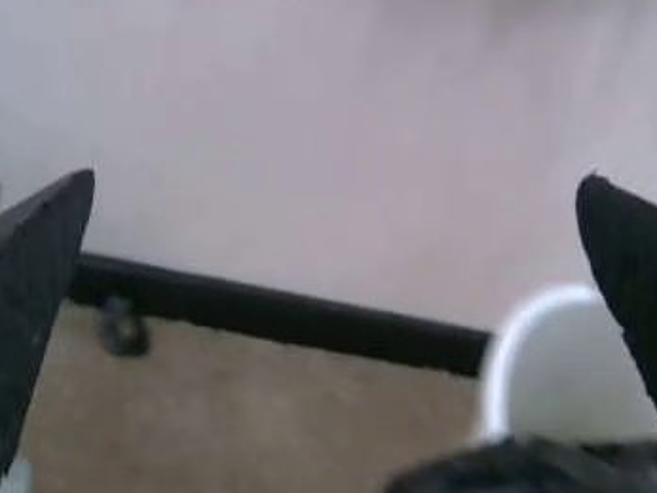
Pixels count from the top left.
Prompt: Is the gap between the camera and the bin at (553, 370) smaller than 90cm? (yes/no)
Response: Yes.

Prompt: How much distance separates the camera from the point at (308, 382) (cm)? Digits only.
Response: 66.2

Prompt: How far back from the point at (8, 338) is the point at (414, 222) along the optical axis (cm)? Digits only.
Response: 53.4

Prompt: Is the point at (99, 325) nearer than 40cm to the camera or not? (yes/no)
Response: No.

